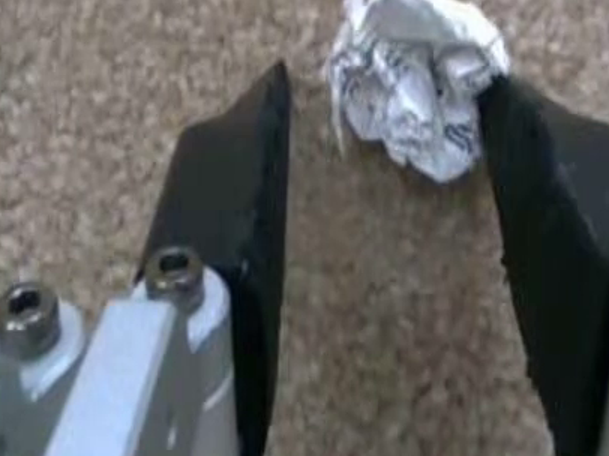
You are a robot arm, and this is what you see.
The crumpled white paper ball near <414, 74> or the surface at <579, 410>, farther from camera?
the crumpled white paper ball near <414, 74>
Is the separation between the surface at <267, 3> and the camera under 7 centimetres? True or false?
false
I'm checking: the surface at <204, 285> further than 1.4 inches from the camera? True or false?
true
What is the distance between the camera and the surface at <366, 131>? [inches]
5.4 inches
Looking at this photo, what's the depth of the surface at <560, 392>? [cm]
9.8 centimetres
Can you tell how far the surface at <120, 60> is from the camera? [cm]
14.1 centimetres
